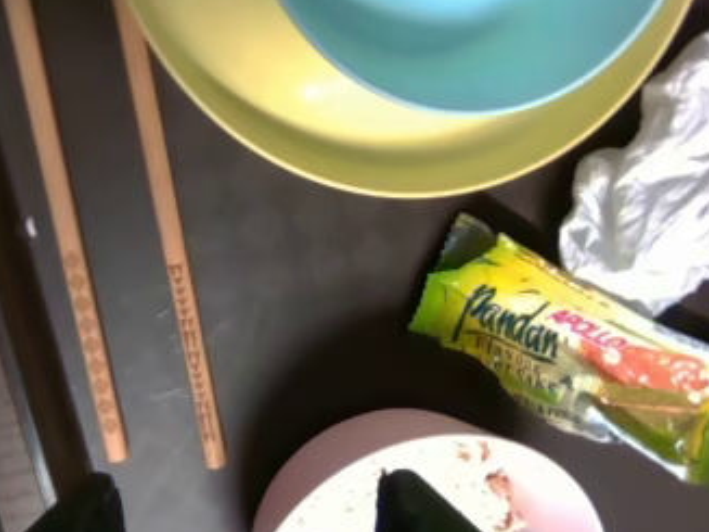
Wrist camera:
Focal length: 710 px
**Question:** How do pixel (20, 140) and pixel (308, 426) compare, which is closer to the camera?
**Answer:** pixel (20, 140)

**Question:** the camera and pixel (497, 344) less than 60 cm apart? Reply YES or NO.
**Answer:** YES

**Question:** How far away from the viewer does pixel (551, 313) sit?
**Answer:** roughly 26 cm

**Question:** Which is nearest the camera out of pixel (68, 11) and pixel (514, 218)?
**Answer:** pixel (68, 11)

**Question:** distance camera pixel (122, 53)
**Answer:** roughly 20 cm

